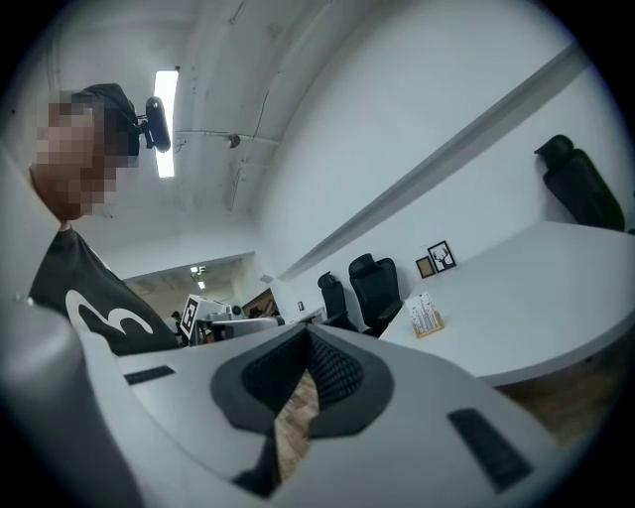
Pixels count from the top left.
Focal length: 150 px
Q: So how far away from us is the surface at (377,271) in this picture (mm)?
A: roughly 1189 mm
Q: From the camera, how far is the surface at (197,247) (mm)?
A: roughly 2151 mm
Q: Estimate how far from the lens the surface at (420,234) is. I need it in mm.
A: roughly 994 mm
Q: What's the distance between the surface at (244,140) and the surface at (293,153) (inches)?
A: roughly 27.7 in
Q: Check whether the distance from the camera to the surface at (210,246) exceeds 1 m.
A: yes
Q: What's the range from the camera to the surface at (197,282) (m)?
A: roughly 4.152 m
